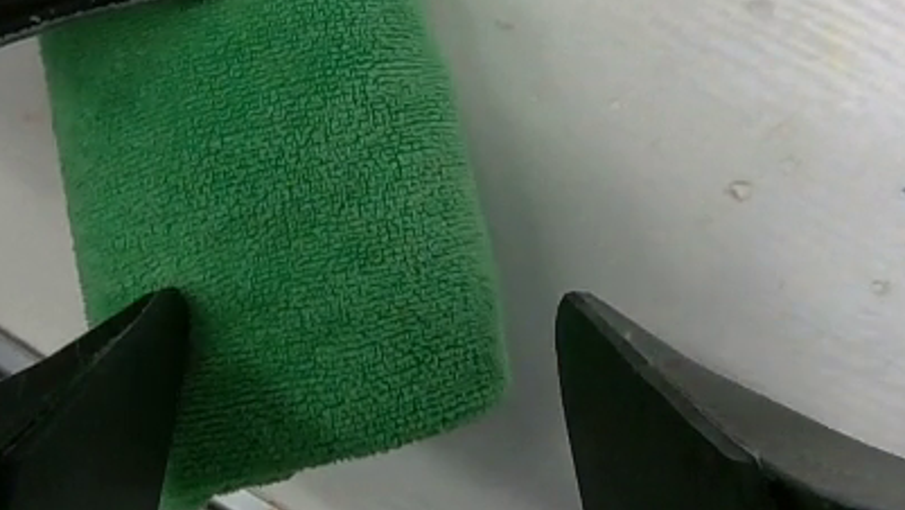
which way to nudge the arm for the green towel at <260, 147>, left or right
Left.
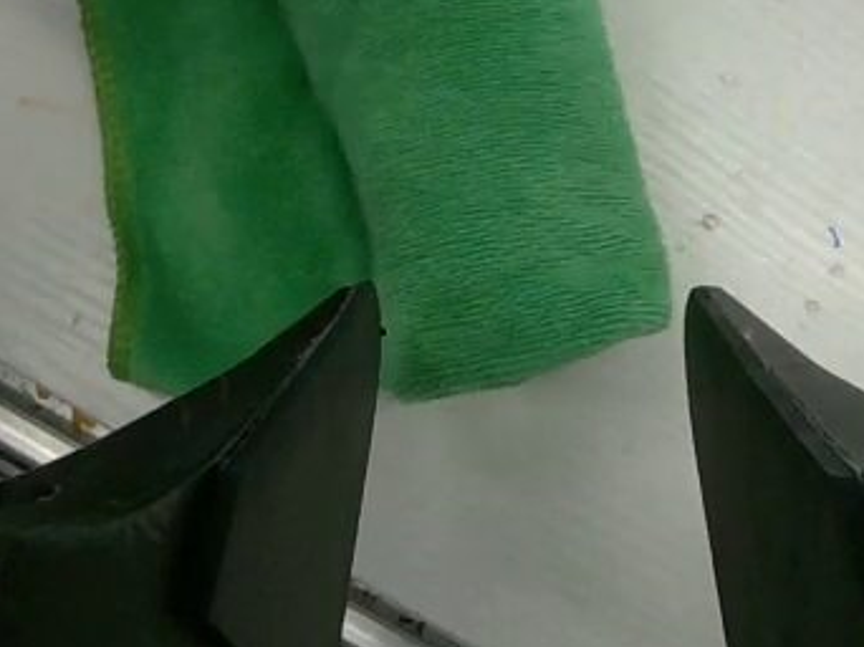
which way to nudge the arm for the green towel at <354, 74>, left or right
Left.
